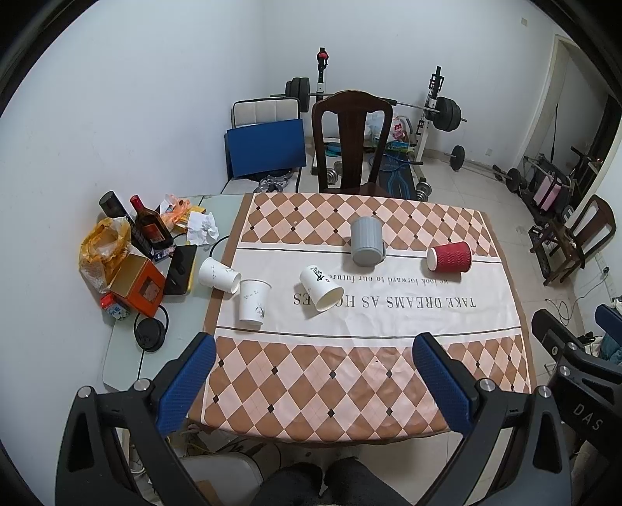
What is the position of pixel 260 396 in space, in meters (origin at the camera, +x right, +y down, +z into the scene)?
(-0.107, 0.270, 0.421)

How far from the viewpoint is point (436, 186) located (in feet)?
6.473

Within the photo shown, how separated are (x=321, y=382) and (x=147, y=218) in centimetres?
60.8

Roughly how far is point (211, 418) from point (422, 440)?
1.057 metres

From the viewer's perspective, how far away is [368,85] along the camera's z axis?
174.4 centimetres

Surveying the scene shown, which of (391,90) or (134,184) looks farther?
(391,90)

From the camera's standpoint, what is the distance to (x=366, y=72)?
1638 millimetres

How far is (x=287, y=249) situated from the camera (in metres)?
0.631

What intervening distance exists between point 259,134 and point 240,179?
0.968 feet

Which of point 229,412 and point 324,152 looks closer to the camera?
point 229,412

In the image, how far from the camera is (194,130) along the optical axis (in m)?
0.824

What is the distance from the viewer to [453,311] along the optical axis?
522 millimetres

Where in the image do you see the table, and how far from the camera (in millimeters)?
(350,374), 451 millimeters

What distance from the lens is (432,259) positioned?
0.568 meters

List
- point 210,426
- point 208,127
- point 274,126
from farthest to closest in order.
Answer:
1. point 274,126
2. point 208,127
3. point 210,426

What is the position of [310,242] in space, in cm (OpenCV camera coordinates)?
(-0.7, -5.5, 64.3)

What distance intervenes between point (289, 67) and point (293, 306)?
7.219 feet

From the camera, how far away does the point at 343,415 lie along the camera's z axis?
1.310 ft
